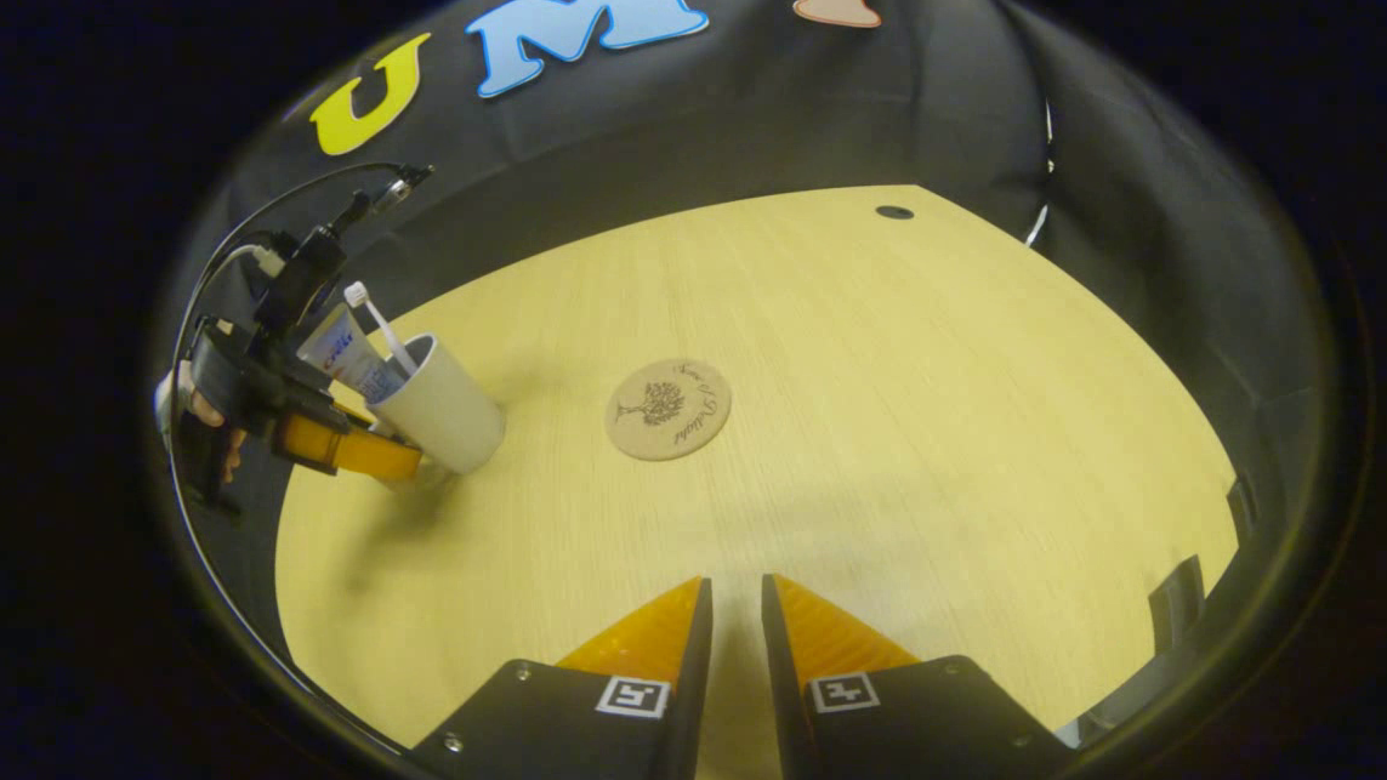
If the wrist turned the camera away from the cup, would it be turning right or left?
A: left
B: right
Answer: B
If this photo were rotated 90 degrees counterclockwise, would the cup end up nearer the bottom or top?
A: top
B: bottom
Answer: B
